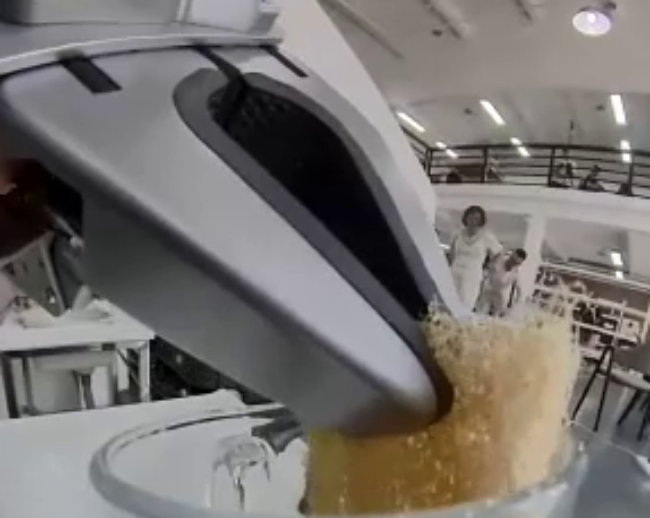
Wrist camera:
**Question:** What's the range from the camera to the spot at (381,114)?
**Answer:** ~3.90 m.

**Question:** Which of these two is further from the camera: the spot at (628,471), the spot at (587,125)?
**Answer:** The spot at (587,125).

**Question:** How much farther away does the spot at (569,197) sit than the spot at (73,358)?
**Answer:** ~3.96 m.

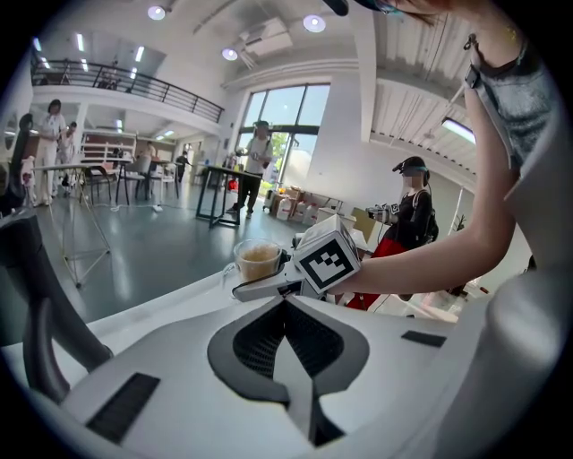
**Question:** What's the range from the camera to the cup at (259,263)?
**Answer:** ~0.21 m.

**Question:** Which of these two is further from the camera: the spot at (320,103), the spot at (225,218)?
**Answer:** The spot at (320,103).

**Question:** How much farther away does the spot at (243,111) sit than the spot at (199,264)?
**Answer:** ~3.47 m.

